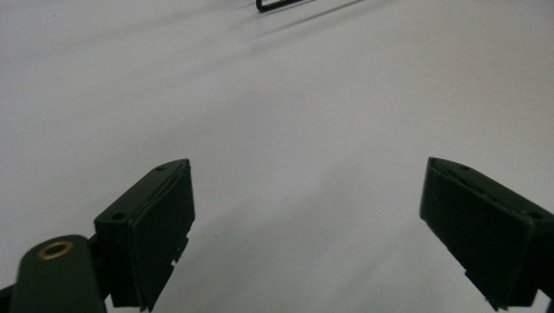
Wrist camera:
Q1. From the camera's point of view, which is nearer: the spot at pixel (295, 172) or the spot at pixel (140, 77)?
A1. the spot at pixel (295, 172)

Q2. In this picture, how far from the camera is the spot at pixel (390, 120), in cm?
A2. approx. 17 centimetres

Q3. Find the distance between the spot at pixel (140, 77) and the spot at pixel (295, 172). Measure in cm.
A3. approx. 11 centimetres

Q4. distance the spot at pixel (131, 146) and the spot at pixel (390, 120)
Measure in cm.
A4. approx. 15 centimetres

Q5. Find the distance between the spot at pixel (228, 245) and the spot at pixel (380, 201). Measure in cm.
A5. approx. 8 centimetres

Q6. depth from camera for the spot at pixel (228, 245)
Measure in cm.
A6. approx. 12 centimetres

